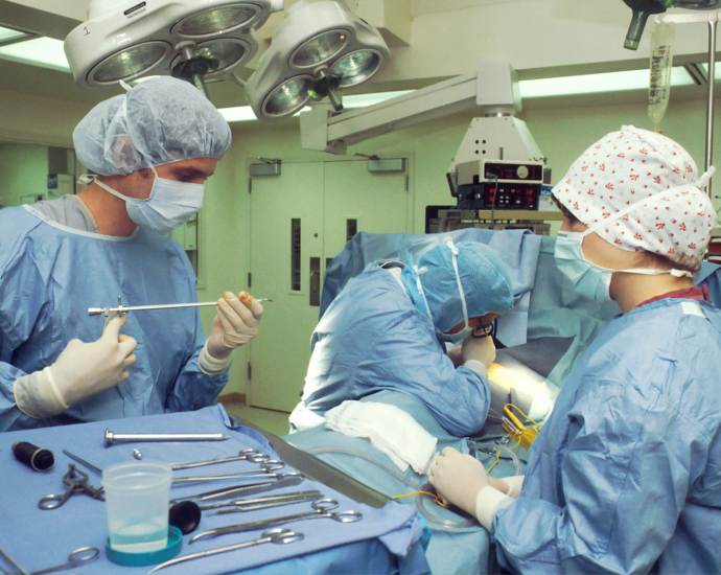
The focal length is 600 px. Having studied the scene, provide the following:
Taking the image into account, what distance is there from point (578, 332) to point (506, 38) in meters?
1.78

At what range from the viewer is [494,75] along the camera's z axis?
2.41m

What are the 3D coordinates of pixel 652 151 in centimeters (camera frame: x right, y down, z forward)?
(60, -28, 123)

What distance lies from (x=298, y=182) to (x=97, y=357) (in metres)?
3.81

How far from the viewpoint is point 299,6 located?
69.4 inches

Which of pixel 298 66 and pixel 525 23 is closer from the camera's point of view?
pixel 298 66

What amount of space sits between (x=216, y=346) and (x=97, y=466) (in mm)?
657

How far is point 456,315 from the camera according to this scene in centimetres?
212

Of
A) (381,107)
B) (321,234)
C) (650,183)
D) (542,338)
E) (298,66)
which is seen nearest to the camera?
(650,183)

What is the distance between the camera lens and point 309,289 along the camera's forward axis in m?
4.81

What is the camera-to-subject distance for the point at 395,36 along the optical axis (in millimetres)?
3186

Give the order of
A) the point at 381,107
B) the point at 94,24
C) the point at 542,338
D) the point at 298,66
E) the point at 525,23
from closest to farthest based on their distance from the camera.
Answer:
the point at 94,24
the point at 298,66
the point at 542,338
the point at 381,107
the point at 525,23

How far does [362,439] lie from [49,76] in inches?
115

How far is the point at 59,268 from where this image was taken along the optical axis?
134cm

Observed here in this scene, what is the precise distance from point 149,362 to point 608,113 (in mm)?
3453

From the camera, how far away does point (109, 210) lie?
4.83 feet

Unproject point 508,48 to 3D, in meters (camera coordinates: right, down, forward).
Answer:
(0.77, -1.24, 3.12)

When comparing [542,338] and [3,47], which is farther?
[3,47]

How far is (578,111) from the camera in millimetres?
3938

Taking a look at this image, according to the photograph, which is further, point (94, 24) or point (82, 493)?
point (94, 24)

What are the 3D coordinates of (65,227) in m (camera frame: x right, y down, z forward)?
(-0.68, -0.14, 1.39)

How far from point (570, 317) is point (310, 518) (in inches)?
65.4

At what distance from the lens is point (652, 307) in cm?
118
